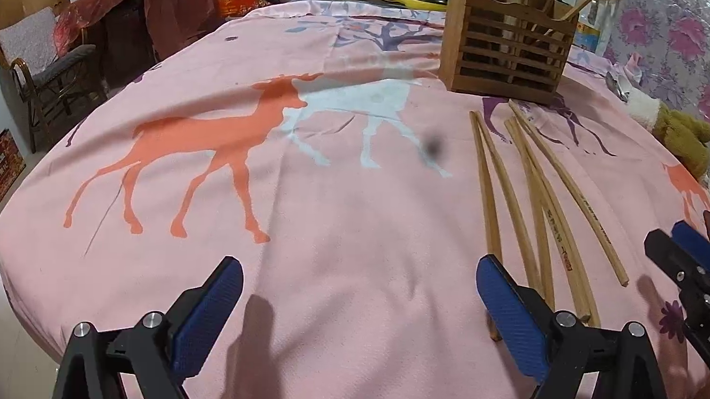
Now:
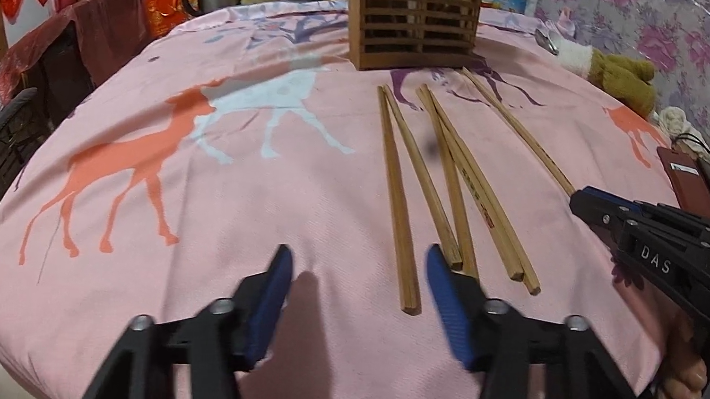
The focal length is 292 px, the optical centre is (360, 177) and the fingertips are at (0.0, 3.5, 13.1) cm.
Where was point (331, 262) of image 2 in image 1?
[431, 285]
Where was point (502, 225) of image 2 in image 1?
[578, 269]
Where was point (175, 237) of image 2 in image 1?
[265, 235]
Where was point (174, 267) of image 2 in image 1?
[263, 267]
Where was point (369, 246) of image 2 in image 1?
[464, 273]
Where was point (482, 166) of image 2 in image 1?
[564, 210]
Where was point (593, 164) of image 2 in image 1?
[654, 220]
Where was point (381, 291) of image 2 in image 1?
[474, 319]
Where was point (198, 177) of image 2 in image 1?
[292, 174]
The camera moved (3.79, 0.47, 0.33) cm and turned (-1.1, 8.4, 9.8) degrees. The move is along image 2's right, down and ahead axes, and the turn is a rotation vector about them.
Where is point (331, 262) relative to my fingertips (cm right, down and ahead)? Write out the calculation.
Same point in image 1: (431, 285)
Lens distortion: too large to triangulate
Estimated depth ≈ 13.6 cm
Right of the camera = (x - centre x) × depth / focal length = (331 - 360) × 13.6 / 292 = -1.4 cm
Down from the camera = (y - centre y) × depth / focal length = (262 - 177) × 13.6 / 292 = 4.0 cm
From the fingertips = (right, down, depth) - fingertips = (-1.4, 4.0, 13.6) - (0.0, 3.5, 13.1) = (-1.4, 0.5, 0.5) cm
Between the fingers? yes
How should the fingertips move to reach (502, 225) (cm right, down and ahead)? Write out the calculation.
Same point in image 1: (578, 269)
Lens distortion: too large to triangulate
Estimated depth ≈ 15.3 cm
Right of the camera ≈ 8.2 cm
Down from the camera ≈ 2.8 cm
From the fingertips = (right, down, depth) - fingertips = (8.2, 2.8, 15.3) - (0.0, 3.5, 13.1) = (8.2, -0.7, 2.2) cm
Between the fingers? no
